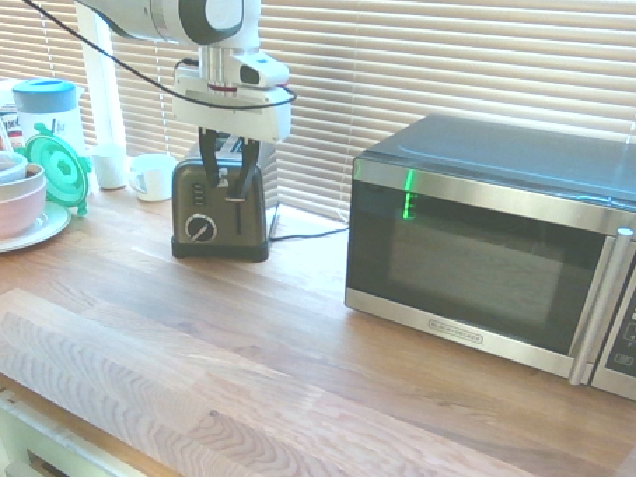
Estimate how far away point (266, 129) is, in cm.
79.1
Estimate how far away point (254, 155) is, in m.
0.837
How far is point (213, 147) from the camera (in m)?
0.871
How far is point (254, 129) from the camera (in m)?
0.803
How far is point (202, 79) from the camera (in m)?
0.815
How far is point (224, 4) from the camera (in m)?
0.675
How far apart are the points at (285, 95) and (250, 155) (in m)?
0.106
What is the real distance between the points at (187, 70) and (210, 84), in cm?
6.3
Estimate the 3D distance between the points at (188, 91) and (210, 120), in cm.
5.7
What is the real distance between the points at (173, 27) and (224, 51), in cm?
9.7
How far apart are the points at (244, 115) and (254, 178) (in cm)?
10.3
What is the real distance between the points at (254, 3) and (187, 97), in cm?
17.7
